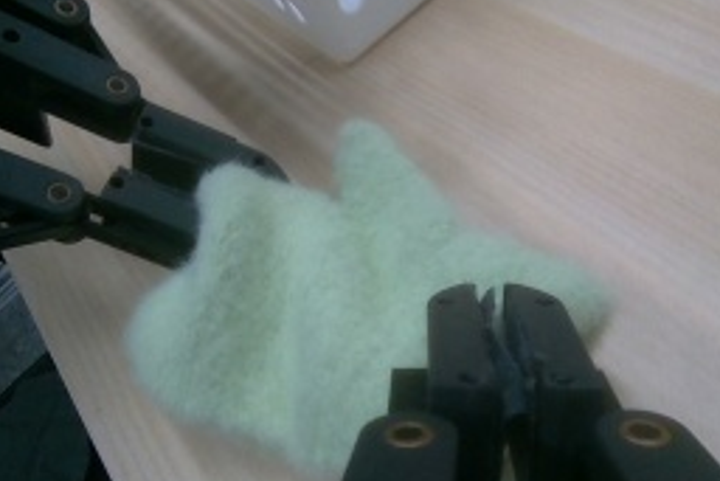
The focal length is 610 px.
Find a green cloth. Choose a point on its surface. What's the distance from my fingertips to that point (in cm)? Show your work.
Where the fingertips would meet: pixel (480, 328), depth ~ 11.2 cm
Green cloth: pixel (274, 333), depth ~ 12.2 cm
Ahead = object depth - fingertip depth = 12.2 - 11.2 = 1.0 cm
Right of the fingertips ~ -4.0 cm
Down from the fingertips ~ 0.2 cm
Total distance = sqrt(ahead**2 + right**2 + down**2) = sqrt(1.0**2 + (-4.0)**2 + 0.2**2) = 4.1 cm
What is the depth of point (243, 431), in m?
0.12
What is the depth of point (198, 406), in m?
0.12
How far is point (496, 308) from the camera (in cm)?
10.6
